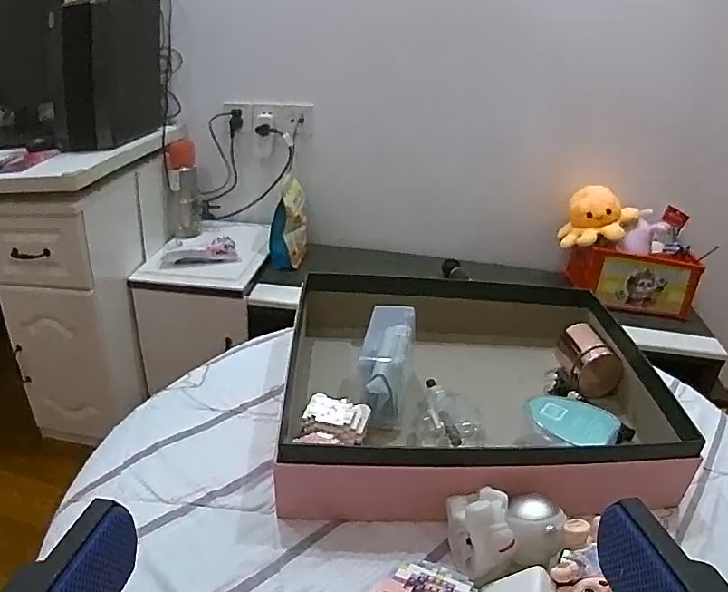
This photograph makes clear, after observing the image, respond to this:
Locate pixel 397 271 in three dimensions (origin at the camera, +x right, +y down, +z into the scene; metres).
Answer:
(0.084, -0.063, 1.421)

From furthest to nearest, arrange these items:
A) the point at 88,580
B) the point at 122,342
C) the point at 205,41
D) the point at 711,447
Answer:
the point at 205,41 → the point at 122,342 → the point at 711,447 → the point at 88,580

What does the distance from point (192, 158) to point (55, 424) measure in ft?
2.618

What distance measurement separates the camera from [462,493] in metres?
0.315

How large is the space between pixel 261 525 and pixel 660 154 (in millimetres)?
1458

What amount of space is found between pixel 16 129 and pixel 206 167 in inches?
24.18

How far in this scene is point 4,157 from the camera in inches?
46.23

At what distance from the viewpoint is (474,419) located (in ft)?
1.234

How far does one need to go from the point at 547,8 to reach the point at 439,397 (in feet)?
4.054

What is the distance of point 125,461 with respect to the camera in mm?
347

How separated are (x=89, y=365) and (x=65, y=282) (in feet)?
0.716

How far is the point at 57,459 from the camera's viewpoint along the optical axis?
49.59 inches

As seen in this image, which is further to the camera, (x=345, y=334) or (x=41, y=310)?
(x=41, y=310)

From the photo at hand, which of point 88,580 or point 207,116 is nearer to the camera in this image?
point 88,580

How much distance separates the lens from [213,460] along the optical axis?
360 millimetres

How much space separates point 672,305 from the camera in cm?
129.6

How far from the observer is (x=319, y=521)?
1.049 ft

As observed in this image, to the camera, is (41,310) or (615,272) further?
(615,272)

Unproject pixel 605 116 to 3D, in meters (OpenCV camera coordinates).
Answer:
(0.635, -0.485, 1.330)

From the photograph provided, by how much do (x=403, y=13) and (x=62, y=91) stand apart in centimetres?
84.8

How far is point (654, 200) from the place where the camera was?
4.601 feet

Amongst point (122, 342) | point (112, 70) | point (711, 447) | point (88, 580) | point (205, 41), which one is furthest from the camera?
point (205, 41)

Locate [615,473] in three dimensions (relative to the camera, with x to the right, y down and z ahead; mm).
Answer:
(160, 110, 316)
